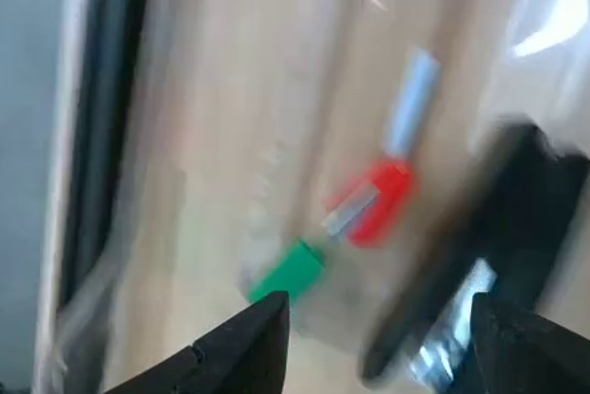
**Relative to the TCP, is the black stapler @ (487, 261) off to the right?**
yes

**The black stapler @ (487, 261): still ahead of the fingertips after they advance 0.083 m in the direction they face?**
no

